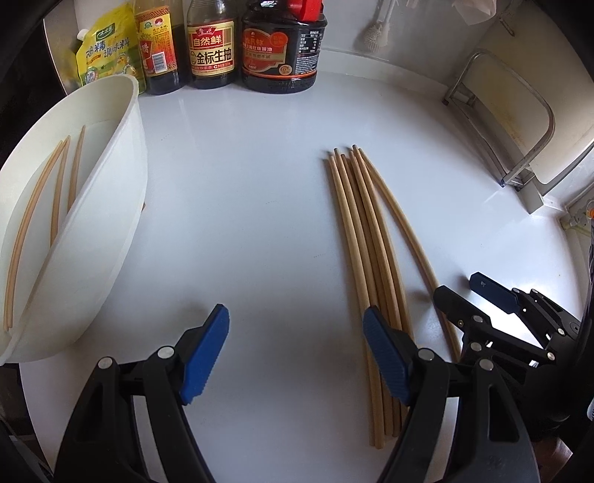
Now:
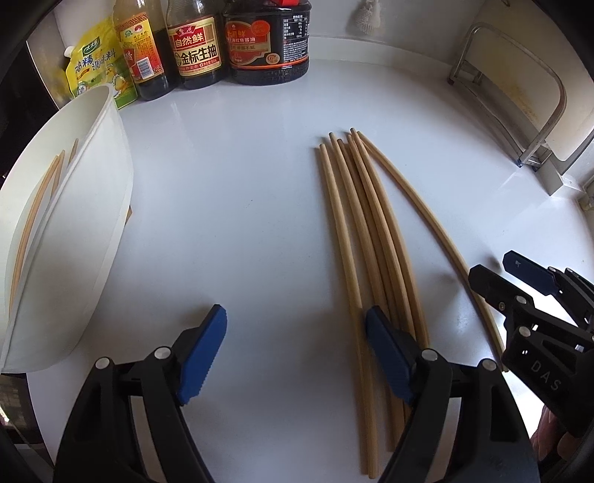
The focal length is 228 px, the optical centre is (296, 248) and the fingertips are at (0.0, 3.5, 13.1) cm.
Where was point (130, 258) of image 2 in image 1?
[143, 250]
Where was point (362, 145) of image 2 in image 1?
[363, 162]
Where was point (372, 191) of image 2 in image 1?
[369, 205]
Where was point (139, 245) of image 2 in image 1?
[151, 238]
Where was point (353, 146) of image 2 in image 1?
[354, 162]
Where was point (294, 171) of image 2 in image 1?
[302, 180]
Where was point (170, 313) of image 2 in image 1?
[178, 305]
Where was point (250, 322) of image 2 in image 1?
[252, 318]
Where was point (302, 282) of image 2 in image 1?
[304, 283]
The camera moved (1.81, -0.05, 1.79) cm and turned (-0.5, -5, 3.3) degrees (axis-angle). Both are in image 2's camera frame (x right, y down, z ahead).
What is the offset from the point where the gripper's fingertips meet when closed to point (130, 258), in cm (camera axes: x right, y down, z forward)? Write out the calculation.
In image 1: (143, 250)
Lens distortion: too large to triangulate
Depth ≈ 13.1 cm
Right of the camera ≈ -11.9 cm
Down from the camera ≈ 0.6 cm
Offset = (right, down, depth) - fingertips = (-11.9, 0.6, 13.1) - (0.0, 3.5, 13.1) = (-11.9, -2.9, 0.0) cm
Between the fingers? no
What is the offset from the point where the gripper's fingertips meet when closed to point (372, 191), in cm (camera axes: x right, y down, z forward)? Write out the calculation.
In image 1: (369, 205)
Lens distortion: small
With the camera's turn undone = (369, 205) rotated by (0.5, 5, -3.3) degrees = (389, 197)
Disparity in x = 389 - 372 = 17 px
Pixels from centre = 389 - 296 = 93 px
Depth = (focal length * move right - pixels from centre * move ahead) / disparity = (228 * 1.81 - 93 * 1.79) / 17 = (412.68 - 166.47) / 17 = 246.21 / 17 = 14.5 cm
Right of the camera ≈ 5.2 cm
Down from the camera ≈ -3.9 cm
Offset = (right, down, depth) - fingertips = (5.2, -3.9, 14.5) - (0.0, 3.5, 13.1) = (5.2, -7.4, 1.4) cm
Between the fingers? no
